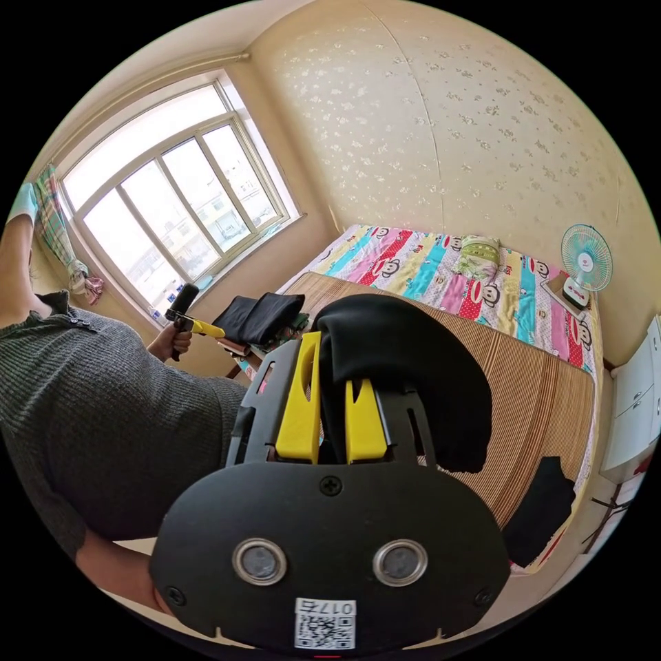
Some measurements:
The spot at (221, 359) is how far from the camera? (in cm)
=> Roughly 265.0 cm
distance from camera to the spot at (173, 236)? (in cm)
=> Roughly 176.1 cm
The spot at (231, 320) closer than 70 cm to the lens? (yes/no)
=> No
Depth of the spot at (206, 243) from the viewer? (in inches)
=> Roughly 82.4 in
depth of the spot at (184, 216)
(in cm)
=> Roughly 175.4 cm
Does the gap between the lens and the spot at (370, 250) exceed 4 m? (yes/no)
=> No
